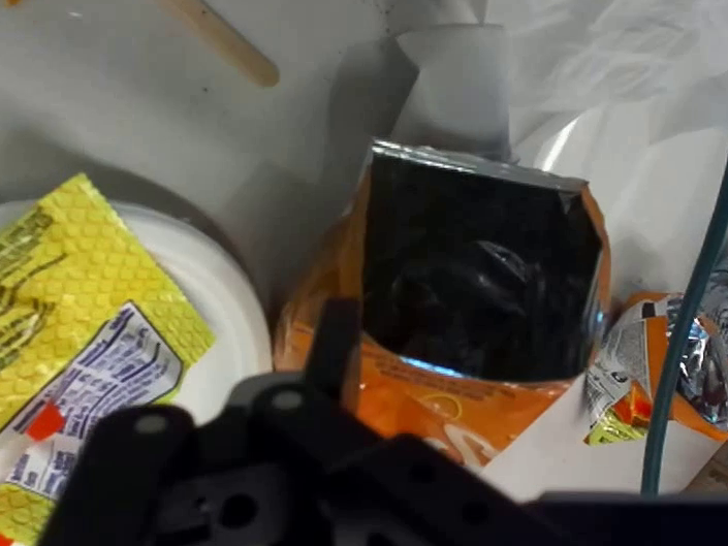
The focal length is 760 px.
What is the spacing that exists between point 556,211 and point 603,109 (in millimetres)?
180

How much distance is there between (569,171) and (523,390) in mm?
187

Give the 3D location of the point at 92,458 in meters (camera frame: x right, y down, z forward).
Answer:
(-0.036, 0.024, 0.104)

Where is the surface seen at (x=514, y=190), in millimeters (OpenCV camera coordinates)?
(44, -24, 215)

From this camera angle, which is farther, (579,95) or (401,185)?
(579,95)

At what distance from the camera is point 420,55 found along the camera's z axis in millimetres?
245

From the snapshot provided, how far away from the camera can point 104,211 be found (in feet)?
0.61

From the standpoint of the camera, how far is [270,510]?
0.12 m

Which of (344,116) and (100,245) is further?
(344,116)

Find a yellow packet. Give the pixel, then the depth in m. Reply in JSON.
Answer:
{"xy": [1, 326], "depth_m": 0.184}

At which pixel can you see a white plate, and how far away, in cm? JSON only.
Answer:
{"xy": [236, 316], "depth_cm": 23.3}

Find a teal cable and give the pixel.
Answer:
(692, 306)

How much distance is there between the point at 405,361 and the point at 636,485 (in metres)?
0.54

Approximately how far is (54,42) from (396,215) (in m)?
0.09

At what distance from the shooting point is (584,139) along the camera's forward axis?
14.65 inches

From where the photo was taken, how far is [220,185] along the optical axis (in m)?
0.23

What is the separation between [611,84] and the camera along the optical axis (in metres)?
0.28

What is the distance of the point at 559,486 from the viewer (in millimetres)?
533

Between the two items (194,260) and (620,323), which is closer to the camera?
(194,260)

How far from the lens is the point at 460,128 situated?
0.834ft
